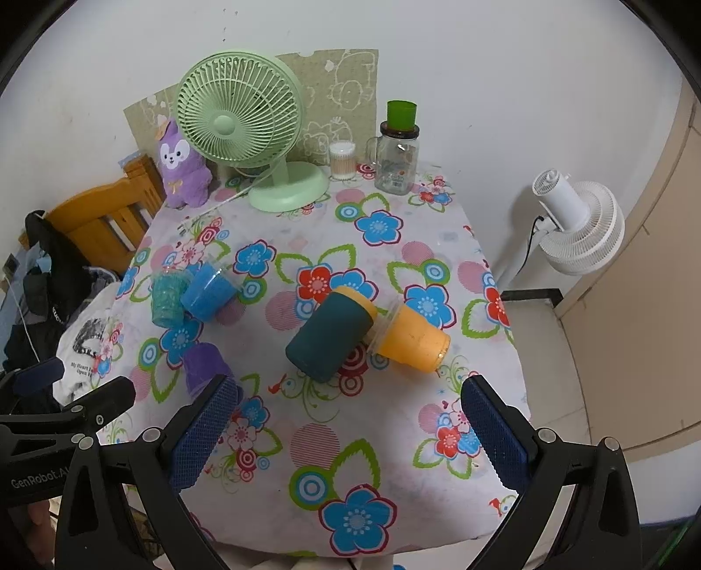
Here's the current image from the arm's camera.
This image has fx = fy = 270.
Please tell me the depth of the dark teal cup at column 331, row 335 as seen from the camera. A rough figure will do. 299 mm
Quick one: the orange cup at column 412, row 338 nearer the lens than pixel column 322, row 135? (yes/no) yes
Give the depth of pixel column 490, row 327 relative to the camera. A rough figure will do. 352 mm
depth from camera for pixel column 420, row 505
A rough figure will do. 234 mm
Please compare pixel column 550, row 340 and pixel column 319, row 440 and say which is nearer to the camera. pixel column 319, row 440
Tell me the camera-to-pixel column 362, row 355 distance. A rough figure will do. 339 mm
